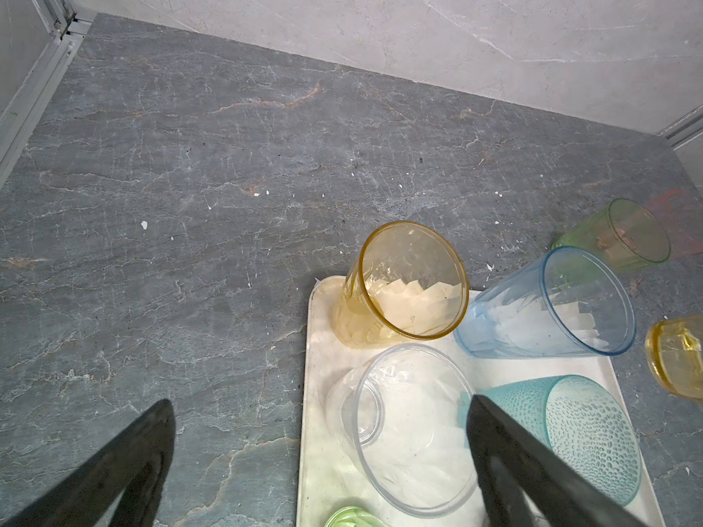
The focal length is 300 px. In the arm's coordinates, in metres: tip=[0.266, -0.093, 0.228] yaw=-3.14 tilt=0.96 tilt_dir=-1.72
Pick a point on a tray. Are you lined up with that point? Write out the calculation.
Tray: at (333, 484)
Spot straight below the gripper: (274, 416)
Offset right in the picture ≈ 0.057 m
Offset up in the picture ≈ -0.051 m
Picture right, in the arm's axes = (cos(yaw), sin(yaw)) = (cos(-3.14), sin(-3.14)) = (-1.000, -0.002)
Picture up, in the arm's axes = (-sin(yaw), cos(yaw)) = (0.002, -1.000)
Move = offset right × picture right + offset up × picture up = 0.057 × (-1.000, -0.002) + (-0.051) × (0.002, -1.000) = (-0.057, 0.051) m
Target = tip + move = (0.266, -0.093) + (-0.057, 0.051) = (0.209, -0.042) m
Length of the move = √((-0.057)² + 0.051²) = 0.076 m
Lined up (within 0.02 m)? 0.076 ≥ 0.02, so no
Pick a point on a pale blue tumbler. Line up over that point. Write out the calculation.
Pale blue tumbler: at (526, 315)
Spot straight below the gripper: (274, 416)
Offset right in the picture ≈ 0.195 m
Offset up in the picture ≈ 0.071 m
Picture right, in the arm's axes = (cos(yaw), sin(yaw)) = (cos(-3.14), sin(-3.14)) = (-1.000, -0.002)
Picture up, in the arm's axes = (-sin(yaw), cos(yaw)) = (0.002, -1.000)
Move = offset right × picture right + offset up × picture up = 0.195 × (-1.000, -0.002) + 0.071 × (0.002, -1.000) = (-0.195, -0.071) m
Target = tip + move = (0.266, -0.093) + (-0.195, -0.071) = (0.071, -0.164) m
Length of the move = √((-0.195)² + (-0.071)²) = 0.208 m
Lined up before moving (within 0.02 m)? 0.208 ≥ 0.02, so no
